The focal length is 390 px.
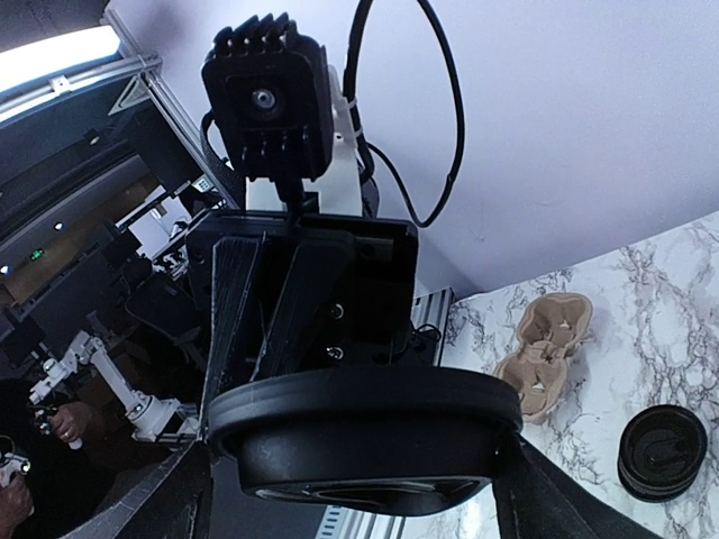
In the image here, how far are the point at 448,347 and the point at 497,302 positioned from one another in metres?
0.119

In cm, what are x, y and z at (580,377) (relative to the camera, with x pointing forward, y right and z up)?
(42.1, 29.3, -14.2)

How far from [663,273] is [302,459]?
606 mm

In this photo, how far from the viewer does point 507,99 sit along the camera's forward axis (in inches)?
21.02

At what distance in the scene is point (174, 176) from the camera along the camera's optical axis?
2.886ft

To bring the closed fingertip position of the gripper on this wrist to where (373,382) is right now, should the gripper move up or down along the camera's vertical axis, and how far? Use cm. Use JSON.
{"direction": "up", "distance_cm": 2.9}

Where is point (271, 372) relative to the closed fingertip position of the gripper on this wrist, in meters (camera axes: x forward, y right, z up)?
(0.016, -0.024, 0.021)

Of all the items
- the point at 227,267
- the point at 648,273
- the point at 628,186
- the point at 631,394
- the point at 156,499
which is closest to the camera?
the point at 156,499

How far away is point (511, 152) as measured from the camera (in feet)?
1.904

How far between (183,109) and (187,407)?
761 mm

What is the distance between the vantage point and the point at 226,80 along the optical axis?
0.103m

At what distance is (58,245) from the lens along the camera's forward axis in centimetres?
297.5

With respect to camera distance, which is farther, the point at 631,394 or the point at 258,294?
the point at 631,394

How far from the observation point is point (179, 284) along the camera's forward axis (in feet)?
8.189

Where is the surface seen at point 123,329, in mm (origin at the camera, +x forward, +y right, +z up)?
(2614, -1754, -484)

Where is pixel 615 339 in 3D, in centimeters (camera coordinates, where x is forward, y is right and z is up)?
(42.9, 35.4, -9.7)

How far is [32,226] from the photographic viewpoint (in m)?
2.773

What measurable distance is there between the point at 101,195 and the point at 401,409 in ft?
13.397

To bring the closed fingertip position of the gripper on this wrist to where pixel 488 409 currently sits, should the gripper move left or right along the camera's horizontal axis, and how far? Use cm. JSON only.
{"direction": "right", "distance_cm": 2.9}

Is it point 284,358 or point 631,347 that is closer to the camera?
point 284,358

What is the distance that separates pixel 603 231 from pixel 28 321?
131.13 inches

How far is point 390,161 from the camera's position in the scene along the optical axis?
0.658 m

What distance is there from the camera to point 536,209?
62.1 cm

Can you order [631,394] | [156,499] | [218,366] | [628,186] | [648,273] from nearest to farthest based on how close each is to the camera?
[156,499] < [218,366] < [631,394] < [648,273] < [628,186]

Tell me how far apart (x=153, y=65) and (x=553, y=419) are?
2.973 ft

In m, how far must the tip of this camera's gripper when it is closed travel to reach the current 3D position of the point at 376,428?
0.030

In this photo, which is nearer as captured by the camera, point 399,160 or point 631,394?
point 631,394
